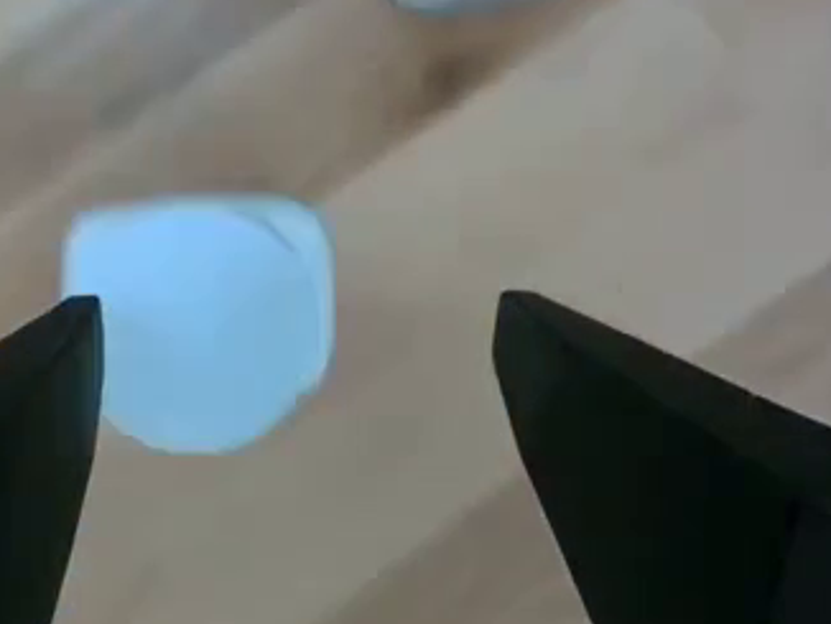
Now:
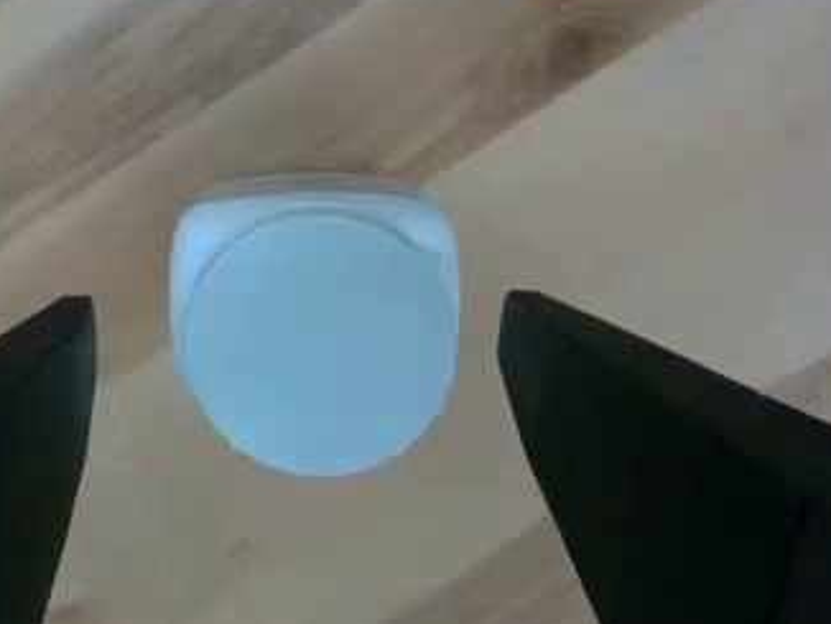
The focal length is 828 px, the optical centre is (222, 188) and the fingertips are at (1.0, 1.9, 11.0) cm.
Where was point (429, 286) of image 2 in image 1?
[304, 293]
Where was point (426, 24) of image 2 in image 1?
[312, 56]
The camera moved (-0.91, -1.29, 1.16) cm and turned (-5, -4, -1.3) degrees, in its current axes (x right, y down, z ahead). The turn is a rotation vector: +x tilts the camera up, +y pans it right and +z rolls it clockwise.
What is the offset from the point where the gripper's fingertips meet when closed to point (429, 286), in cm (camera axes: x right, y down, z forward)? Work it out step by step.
Same point in image 1: (304, 293)
Lens distortion: small
With the camera's turn undone = (304, 293) rotated by (5, 4, 1.3) degrees = (360, 223)
Shift in x = 360 - 429 = -69 px
Pixels from centre = 360 - 222 = 138 px
Depth = (focal length * move right - pixels from centre * move ahead) / shift = (828 * (-0.91) - 138 * 1.16) / (-69) = (-753.48 - 160.08) / (-69) = -913.56 / (-69) = 13.2 cm
Right of the camera = (x - centre x) * depth / focal length = (429 - 222) * 13.2 / 828 = 3.3 cm
Down from the camera = (y - centre y) * depth / focal length = (286 - 188) * 13.2 / 828 = 1.6 cm
From the fingertips = (right, down, depth) - fingertips = (3.3, 1.6, 13.2) - (1.0, 1.9, 11.0) = (2.3, -0.3, 2.2) cm
Between the fingers? no
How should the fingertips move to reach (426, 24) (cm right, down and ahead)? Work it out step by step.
Same point in image 1: (312, 56)
Lens distortion: small
With the camera's turn undone = (312, 56) rotated by (5, 4, 1.3) degrees = (377, -18)
Shift in x = 377 - 426 = -49 px
Pixels from centre = 377 - 222 = 155 px
Depth = (focal length * move right - pixels from centre * move ahead) / shift = (828 * (-0.91) - 155 * 1.16) / (-49) = (-753.48 - 179.8) / (-49) = -933.28 / (-49) = 19.0 cm
Right of the camera = (x - centre x) * depth / focal length = (426 - 222) * 19.0 / 828 = 4.7 cm
Down from the camera = (y - centre y) * depth / focal length = (24 - 188) * 19.0 / 828 = -3.8 cm
From the fingertips = (right, down, depth) - fingertips = (4.7, -3.8, 19.0) - (1.0, 1.9, 11.0) = (3.7, -5.7, 8.0) cm
Between the fingers? no
